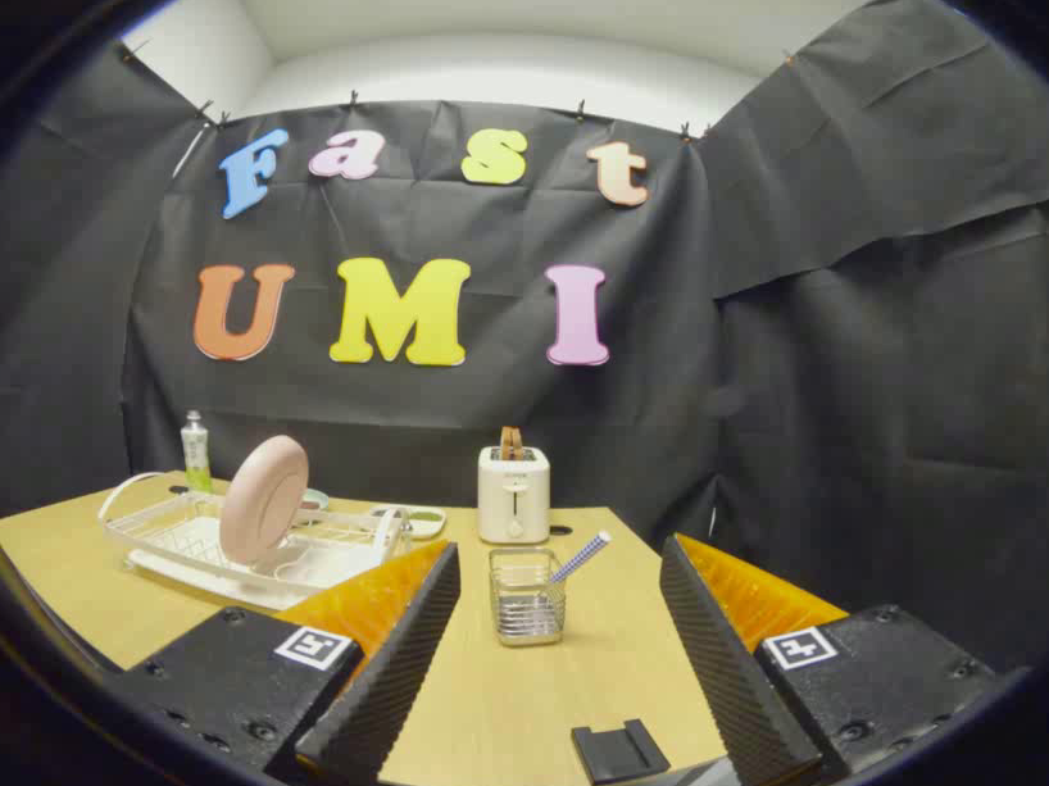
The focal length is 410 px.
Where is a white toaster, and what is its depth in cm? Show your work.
Location: (511, 478)
Endpoints: (478, 494), (548, 494)
Apparent span = 548 - 478 = 70 px
True span: about 11.5 cm
Depth = focal length * true span / apparent span = 410 * 11.5 / 70 = 67.4 cm
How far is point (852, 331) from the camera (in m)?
0.656
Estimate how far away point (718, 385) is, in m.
1.112
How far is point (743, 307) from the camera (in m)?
1.030
